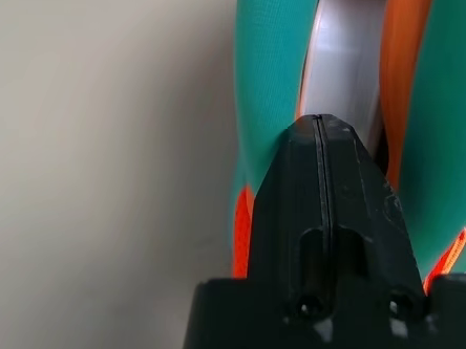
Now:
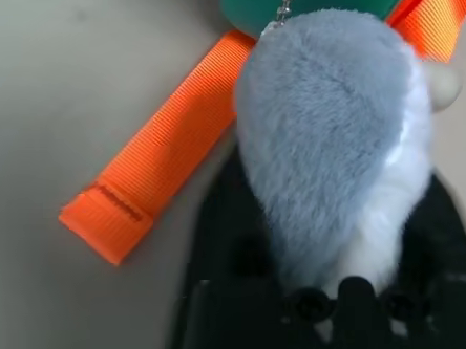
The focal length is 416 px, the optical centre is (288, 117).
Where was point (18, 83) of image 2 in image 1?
out of view
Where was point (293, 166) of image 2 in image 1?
out of view
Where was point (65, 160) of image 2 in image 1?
out of view
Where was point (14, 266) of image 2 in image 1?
out of view
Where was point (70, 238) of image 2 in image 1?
out of view
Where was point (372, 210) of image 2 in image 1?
out of view
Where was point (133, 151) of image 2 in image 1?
out of view
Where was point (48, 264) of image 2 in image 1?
out of view
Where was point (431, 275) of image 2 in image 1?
on the gripper
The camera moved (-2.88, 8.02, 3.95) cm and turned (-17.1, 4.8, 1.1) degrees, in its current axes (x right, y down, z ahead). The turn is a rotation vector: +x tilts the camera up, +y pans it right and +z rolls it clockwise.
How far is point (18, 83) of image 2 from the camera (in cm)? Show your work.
In image 1: out of view, so can't triangulate
Estimated depth ≈ 13.5 cm
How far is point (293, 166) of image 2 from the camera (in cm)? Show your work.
In image 1: out of view, so can't triangulate
Estimated depth ≈ 8.0 cm
